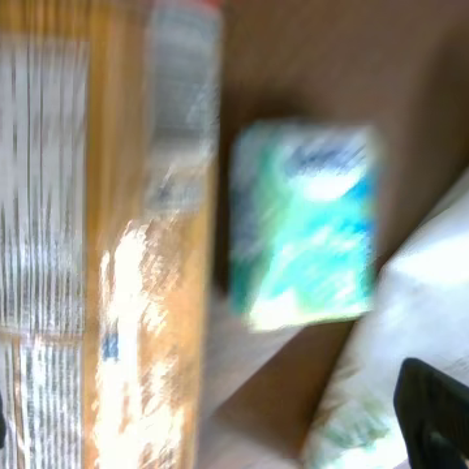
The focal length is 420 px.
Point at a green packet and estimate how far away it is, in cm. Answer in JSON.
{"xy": [301, 188], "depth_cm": 13.4}
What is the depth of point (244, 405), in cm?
19.2
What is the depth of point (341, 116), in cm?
17.0
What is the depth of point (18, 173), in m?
0.10
